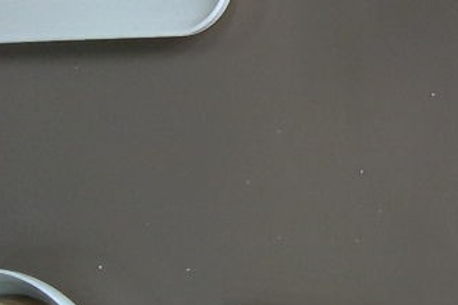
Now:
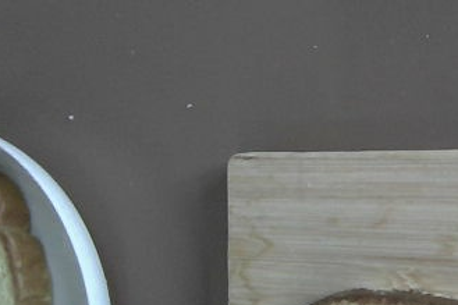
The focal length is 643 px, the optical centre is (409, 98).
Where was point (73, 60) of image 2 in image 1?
[102, 224]
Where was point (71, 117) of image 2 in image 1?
[100, 267]
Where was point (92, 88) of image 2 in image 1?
[117, 247]
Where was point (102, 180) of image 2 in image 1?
out of view
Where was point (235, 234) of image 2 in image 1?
out of view
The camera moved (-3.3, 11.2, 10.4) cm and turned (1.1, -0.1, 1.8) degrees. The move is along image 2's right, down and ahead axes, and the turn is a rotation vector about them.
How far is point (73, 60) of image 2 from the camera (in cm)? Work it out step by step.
Match in image 1: (102, 224)
Lens distortion: small
Corrected for the turn = (102, 224) rotated by (-1.1, 0.1, -1.8) degrees = (106, 246)
Disparity in y = 246 − 60 = 186 px
Pixels from centre = 246 − 98 = 148 px
Depth = (focal length × move down − pixels from centre × move ahead) / disparity = (643 × 11.2 − 148 × 10.4) / 186 = (7201.6 − 1539.2) / 186 = 5662.4 / 186 = 30.4 cm
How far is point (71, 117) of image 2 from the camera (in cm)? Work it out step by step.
Match in image 1: (100, 267)
Lens distortion: small
Corrected for the turn = (100, 267) rotated by (-1.1, 0.1, -1.8) degrees = (105, 290)
Disparity in y = 290 − 117 = 173 px
Pixels from centre = 290 − 98 = 192 px
Depth = (focal length × move down − pixels from centre × move ahead) / disparity = (643 × 11.2 − 192 × 10.4) / 173 = (7201.6 − 1996.8) / 173 = 5204.8 / 173 = 30.1 cm
